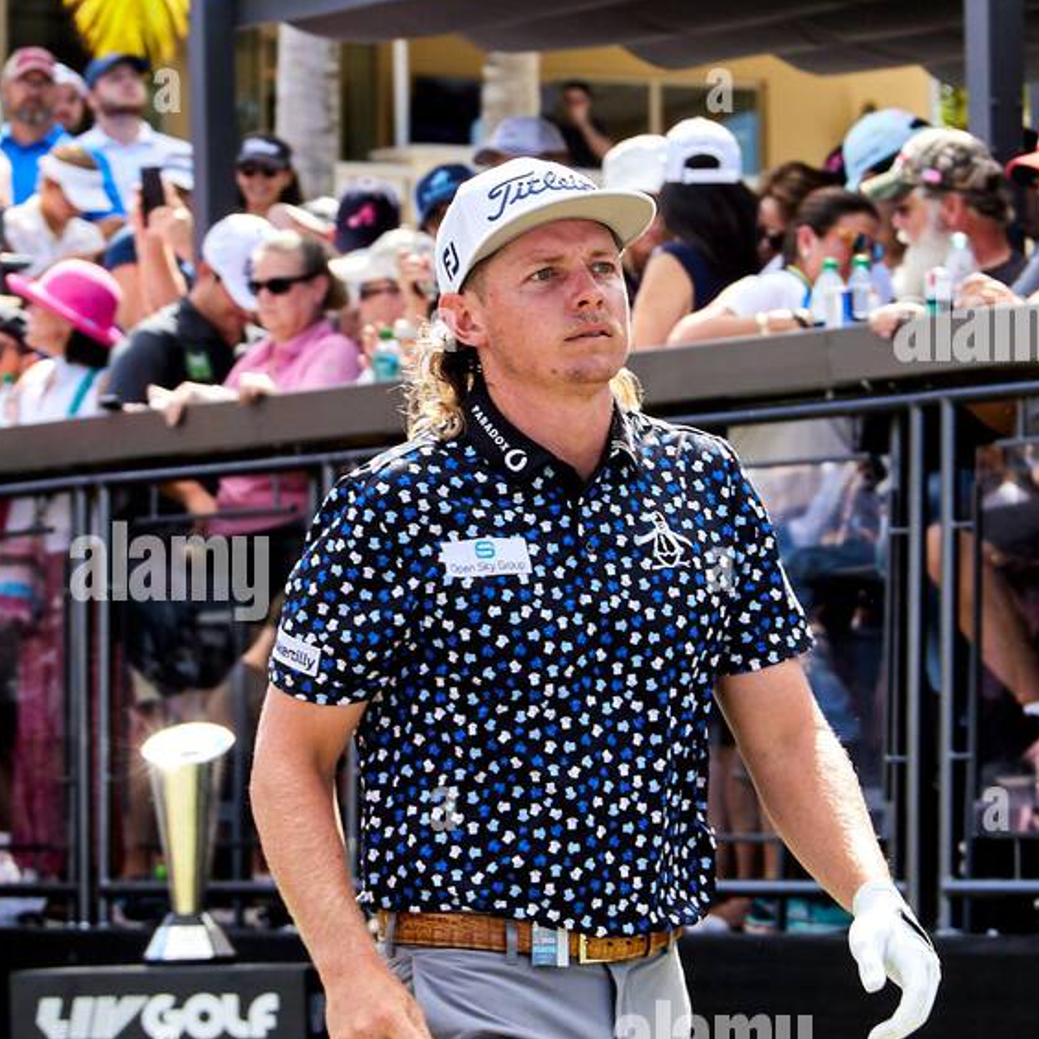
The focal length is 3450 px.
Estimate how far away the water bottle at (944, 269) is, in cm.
867.6
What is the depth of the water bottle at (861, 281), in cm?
932.8
